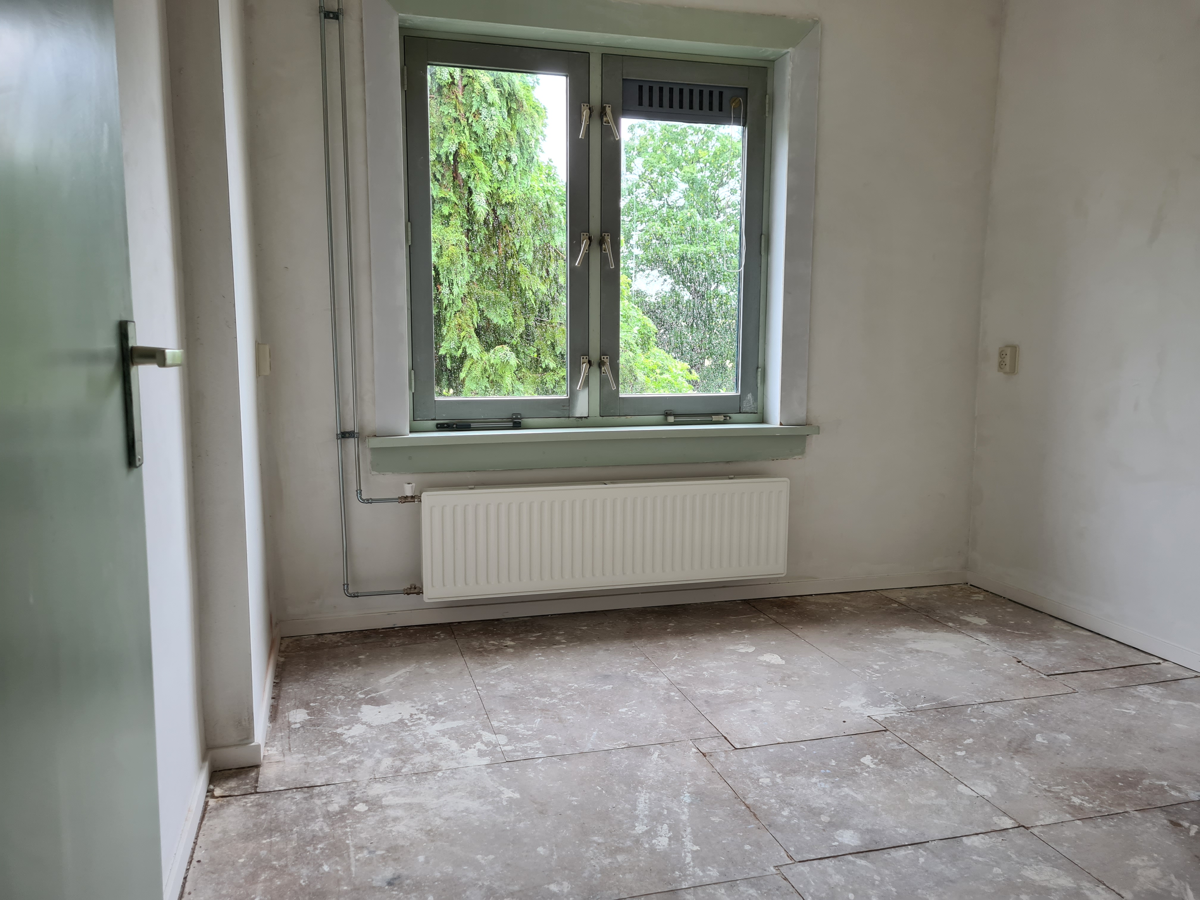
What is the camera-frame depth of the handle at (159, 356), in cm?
105.7
